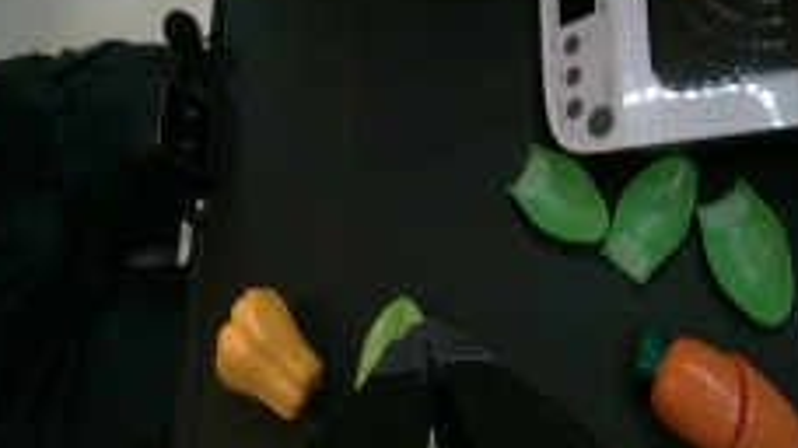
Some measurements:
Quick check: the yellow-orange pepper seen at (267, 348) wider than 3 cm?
yes
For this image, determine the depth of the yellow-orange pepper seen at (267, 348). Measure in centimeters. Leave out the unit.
32
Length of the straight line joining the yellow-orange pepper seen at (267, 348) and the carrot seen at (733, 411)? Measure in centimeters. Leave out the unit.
24
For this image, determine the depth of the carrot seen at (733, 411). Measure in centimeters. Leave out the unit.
24
